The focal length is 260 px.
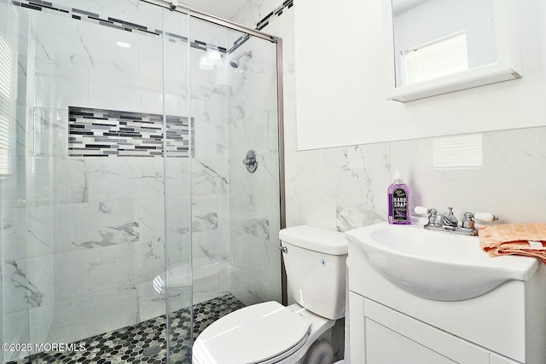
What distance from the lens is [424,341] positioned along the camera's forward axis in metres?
0.67

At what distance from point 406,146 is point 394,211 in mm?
277

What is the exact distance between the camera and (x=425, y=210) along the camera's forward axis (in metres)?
0.97

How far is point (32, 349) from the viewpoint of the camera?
1525mm

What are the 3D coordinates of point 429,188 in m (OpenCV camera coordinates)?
(0.60, 0.03, 1.00)

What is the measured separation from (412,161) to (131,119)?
1.82 metres

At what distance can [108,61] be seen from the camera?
1.77 meters

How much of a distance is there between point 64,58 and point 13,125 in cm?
54

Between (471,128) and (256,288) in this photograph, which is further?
(256,288)

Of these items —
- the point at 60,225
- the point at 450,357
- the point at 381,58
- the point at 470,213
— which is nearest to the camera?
the point at 450,357

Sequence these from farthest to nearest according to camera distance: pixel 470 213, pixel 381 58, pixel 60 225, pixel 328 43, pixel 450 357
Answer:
pixel 60 225, pixel 328 43, pixel 381 58, pixel 470 213, pixel 450 357

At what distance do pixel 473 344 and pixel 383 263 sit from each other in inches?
9.5

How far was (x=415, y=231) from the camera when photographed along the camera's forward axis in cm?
91

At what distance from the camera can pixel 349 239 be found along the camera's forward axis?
0.85 m

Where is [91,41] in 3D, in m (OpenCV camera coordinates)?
(-1.20, -0.93, 1.71)

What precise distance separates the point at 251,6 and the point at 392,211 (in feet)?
6.36

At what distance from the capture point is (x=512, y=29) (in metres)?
0.76

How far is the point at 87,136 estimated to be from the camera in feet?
5.68

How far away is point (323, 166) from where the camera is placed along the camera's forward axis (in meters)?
1.42

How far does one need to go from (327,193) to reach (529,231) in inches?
32.5

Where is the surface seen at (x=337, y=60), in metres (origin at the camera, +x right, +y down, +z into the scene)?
(0.33, -0.62, 1.33)

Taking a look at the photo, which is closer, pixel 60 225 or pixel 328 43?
pixel 328 43

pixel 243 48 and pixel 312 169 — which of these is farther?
pixel 243 48
